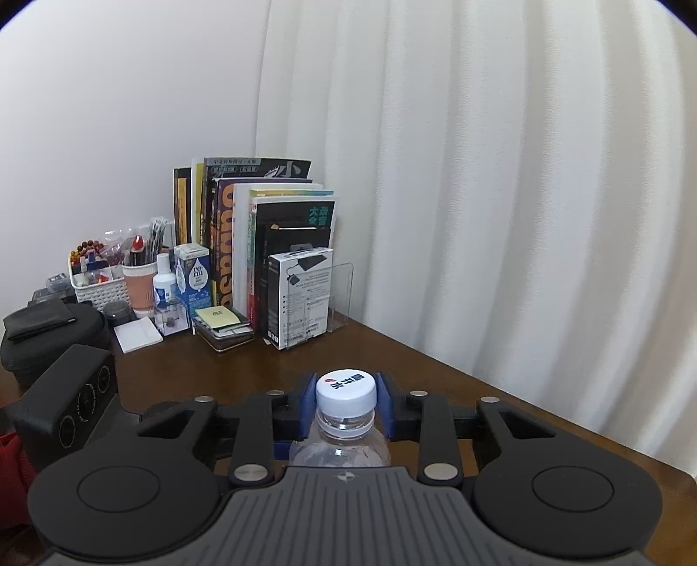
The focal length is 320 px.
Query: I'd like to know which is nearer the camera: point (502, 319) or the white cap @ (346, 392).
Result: white cap @ (346, 392)
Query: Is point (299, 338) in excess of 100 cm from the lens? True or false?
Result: False
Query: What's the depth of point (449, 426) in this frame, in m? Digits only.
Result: 0.075
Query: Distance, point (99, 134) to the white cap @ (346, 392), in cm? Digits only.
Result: 77.5
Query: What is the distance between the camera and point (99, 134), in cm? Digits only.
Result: 50.3
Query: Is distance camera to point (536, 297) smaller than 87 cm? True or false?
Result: True
